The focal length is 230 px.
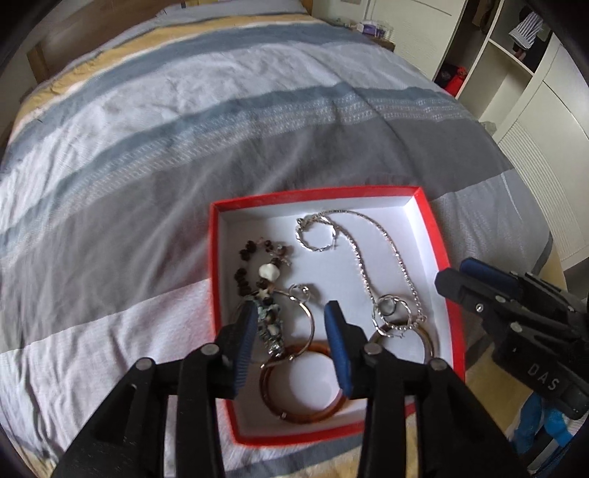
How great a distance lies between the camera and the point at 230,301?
185 mm

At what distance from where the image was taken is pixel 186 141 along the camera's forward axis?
254 mm

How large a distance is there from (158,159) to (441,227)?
1.185 ft

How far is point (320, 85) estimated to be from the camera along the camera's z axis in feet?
1.04

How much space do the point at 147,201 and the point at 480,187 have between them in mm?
474

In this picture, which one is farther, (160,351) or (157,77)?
(157,77)

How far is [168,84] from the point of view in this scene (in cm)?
32.7

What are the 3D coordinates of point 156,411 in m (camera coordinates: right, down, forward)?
(-0.045, 0.054, 0.050)

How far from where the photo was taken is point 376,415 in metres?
0.05

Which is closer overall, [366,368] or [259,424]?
[366,368]

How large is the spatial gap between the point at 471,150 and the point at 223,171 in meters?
0.43

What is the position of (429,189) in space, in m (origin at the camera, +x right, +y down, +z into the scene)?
(0.177, -0.075, 0.244)

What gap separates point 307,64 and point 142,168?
385 mm

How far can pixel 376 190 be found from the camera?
19.6 centimetres

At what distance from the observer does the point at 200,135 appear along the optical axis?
0.846ft

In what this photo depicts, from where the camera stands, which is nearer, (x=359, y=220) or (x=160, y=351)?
(x=160, y=351)

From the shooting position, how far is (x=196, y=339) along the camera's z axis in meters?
0.17
